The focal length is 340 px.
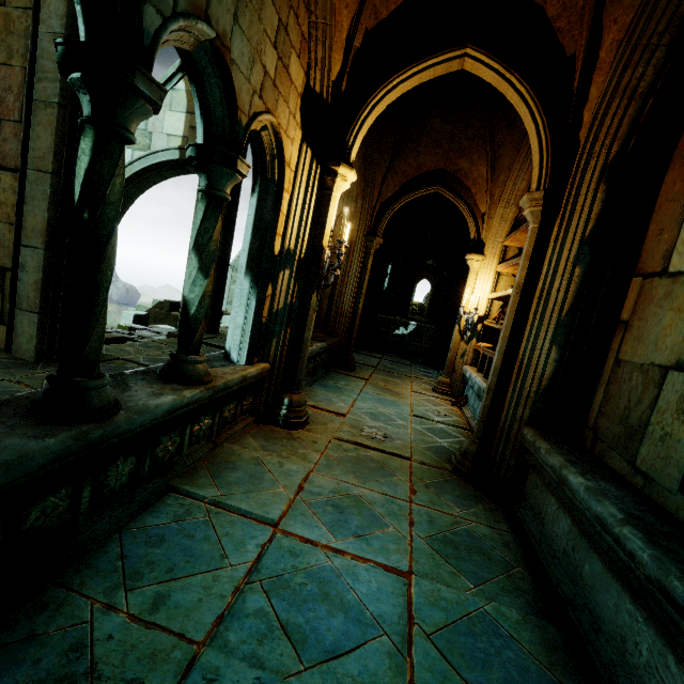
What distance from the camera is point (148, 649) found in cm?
157

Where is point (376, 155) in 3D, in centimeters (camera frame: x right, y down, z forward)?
(71, -382, 700)

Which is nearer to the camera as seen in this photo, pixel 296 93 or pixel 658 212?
pixel 658 212

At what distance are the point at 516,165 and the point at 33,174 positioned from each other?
7591 mm

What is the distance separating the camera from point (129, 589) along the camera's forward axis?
72.1 inches

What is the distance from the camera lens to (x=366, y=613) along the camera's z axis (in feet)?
6.60

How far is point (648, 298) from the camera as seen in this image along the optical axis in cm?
285

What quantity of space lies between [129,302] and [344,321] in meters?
66.8

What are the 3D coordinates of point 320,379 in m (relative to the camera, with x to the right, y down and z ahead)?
(-0.45, 0.78, 7.02)

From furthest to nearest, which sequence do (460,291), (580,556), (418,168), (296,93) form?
1. (460,291)
2. (418,168)
3. (296,93)
4. (580,556)

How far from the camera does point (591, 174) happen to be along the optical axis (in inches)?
129

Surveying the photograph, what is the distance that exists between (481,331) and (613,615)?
19.2ft

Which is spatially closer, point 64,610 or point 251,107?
point 64,610

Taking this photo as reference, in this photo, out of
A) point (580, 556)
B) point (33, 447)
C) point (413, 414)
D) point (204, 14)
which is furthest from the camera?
point (413, 414)

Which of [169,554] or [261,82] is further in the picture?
[261,82]

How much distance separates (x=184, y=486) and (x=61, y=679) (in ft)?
4.35

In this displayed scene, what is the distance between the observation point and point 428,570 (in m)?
2.42

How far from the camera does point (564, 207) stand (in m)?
3.43

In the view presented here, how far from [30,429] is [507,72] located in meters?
4.96

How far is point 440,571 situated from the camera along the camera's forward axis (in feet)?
7.99

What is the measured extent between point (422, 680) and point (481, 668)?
0.36 meters

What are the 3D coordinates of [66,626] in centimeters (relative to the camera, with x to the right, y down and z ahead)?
(-128, 133, 159)

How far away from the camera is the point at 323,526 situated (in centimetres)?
264
